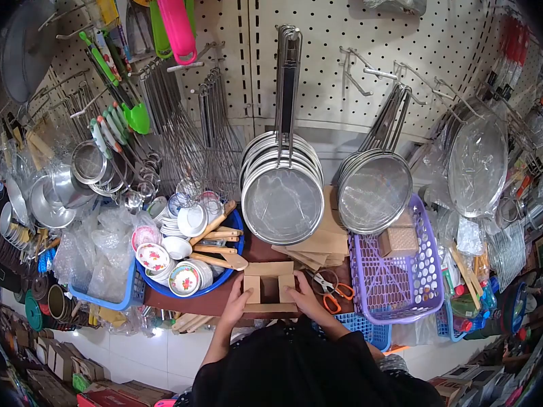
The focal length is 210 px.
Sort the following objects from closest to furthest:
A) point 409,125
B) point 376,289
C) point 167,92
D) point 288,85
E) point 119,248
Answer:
point 288,85 < point 167,92 < point 409,125 < point 119,248 < point 376,289

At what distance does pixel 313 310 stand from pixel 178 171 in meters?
0.515

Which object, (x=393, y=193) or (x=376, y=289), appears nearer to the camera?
(x=393, y=193)

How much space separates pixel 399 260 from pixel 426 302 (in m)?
0.202

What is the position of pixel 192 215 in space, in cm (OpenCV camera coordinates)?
(-19.6, 2.9, 49.5)

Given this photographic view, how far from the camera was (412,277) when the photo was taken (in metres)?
0.612

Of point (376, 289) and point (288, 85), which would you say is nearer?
point (288, 85)

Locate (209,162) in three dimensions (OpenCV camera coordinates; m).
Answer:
(-0.174, -0.116, 0.561)

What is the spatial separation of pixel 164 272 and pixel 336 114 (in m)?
0.588

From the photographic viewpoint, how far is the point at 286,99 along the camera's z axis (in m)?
0.286

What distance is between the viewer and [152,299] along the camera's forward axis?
568mm

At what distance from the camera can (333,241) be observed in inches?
21.11

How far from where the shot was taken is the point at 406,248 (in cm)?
59.5

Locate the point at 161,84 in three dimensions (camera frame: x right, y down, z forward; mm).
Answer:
(-186, -202, 274)

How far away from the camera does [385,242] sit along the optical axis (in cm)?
63.6

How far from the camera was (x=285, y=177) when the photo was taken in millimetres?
414

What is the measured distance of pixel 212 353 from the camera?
384 millimetres

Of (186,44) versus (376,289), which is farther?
(376,289)

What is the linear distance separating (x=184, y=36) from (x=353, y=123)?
40.7 cm

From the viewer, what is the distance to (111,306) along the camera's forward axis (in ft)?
1.498

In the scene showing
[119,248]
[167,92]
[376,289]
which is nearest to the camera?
[167,92]

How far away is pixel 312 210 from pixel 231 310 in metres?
0.300

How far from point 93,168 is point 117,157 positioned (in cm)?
6.8
